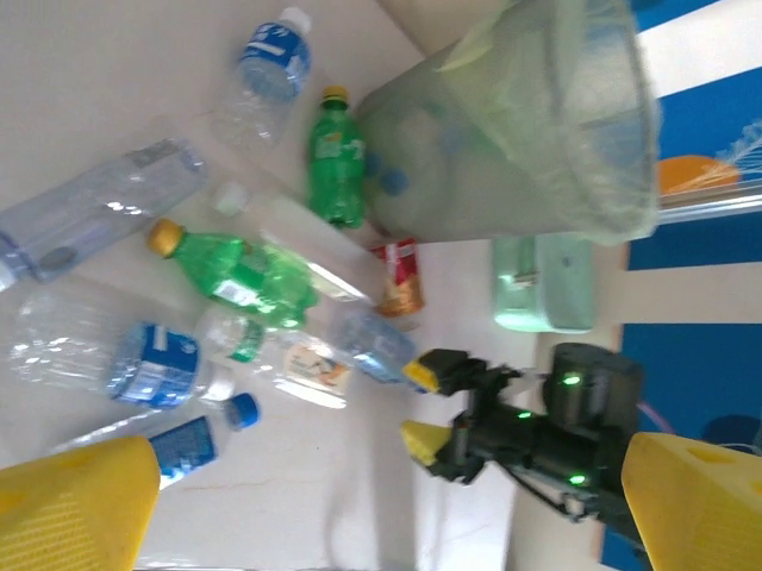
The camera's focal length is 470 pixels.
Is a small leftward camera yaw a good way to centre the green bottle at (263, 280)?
yes
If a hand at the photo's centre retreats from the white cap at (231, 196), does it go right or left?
right
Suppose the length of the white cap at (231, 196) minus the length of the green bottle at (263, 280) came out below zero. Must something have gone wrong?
no
